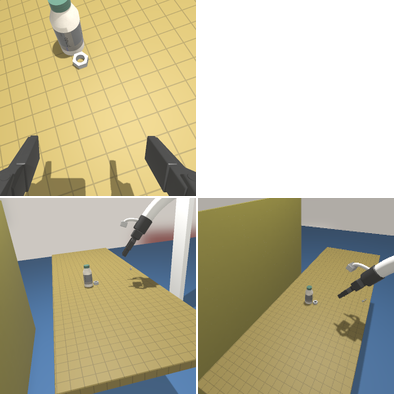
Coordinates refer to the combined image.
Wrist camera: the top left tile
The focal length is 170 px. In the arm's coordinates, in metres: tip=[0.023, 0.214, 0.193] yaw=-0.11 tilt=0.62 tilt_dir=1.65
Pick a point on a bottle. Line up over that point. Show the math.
Bottle: at (65, 22)
Where the gripper would land if lowered straight down: (98, 148)
Error right in the image ≈ -0.038 m
Error up in the image ≈ 0.172 m
Image right, in the arm's axes = (cos(yaw), sin(yaw)) = (cos(-0.11), sin(-0.11)) = (0.994, -0.110)
Image up, in the arm's axes = (-sin(yaw), cos(yaw)) = (0.110, 0.994)
Move = error right × image right + error up × image up = -0.038 × (0.994, -0.110) + 0.172 × (0.110, 0.994) = (-0.019, 0.175) m
New position = tip + move = (0.023, 0.214) + (-0.019, 0.175) = (0.004, 0.389) m
Distance to move = √((-0.019)² + 0.175²) = 0.176 m
Lined up before the move (within 0.02 m)? 0.176 ≥ 0.02, so no
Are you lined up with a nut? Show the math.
Nut: at (79, 56)
Where the gripper would land if lowered straight down: (98, 148)
Error right in the image ≈ -0.030 m
Error up in the image ≈ 0.161 m
Image right, in the arm's axes = (cos(yaw), sin(yaw)) = (cos(-0.11), sin(-0.11)) = (0.994, -0.110)
Image up, in the arm's axes = (-sin(yaw), cos(yaw)) = (0.110, 0.994)
Move = error right × image right + error up × image up = -0.030 × (0.994, -0.110) + 0.161 × (0.110, 0.994) = (-0.012, 0.163) m
New position = tip + move = (0.023, 0.214) + (-0.012, 0.163) = (0.011, 0.377) m
Distance to move = √((-0.012)² + 0.163²) = 0.163 m
Lined up (within 0.02 m)? 0.163 ≥ 0.02, so no
